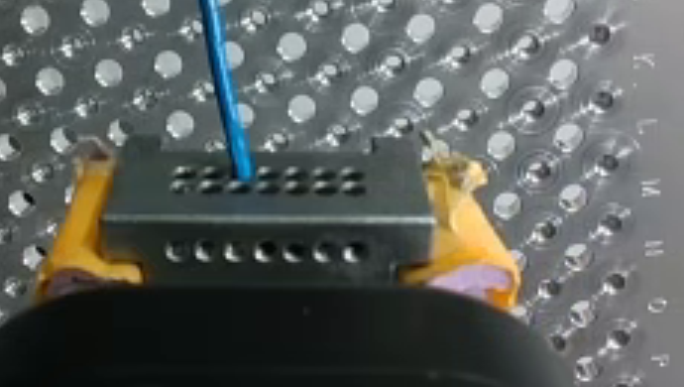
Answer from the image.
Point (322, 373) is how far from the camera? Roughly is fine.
Estimated at 8 cm.
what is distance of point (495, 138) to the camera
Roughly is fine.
Estimated at 28 cm.
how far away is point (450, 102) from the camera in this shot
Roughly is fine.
About 28 cm.
